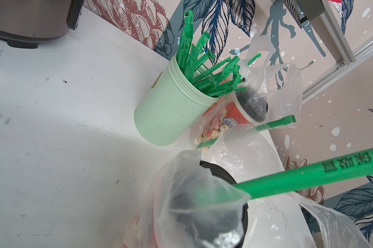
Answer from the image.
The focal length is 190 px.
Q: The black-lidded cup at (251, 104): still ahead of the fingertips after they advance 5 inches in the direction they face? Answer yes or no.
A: Yes.
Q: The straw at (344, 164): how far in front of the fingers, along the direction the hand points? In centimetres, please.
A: 1.6
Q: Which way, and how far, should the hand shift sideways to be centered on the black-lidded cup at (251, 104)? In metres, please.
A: 0.091 to the right
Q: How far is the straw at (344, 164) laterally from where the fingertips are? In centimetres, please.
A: 7.0 to the right
